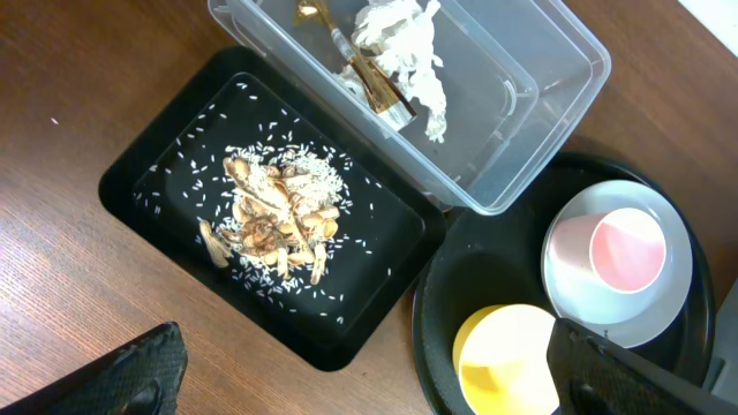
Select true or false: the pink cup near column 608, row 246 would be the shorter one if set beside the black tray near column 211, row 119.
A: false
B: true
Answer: B
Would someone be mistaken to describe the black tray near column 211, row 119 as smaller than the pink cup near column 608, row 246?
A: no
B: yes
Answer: B
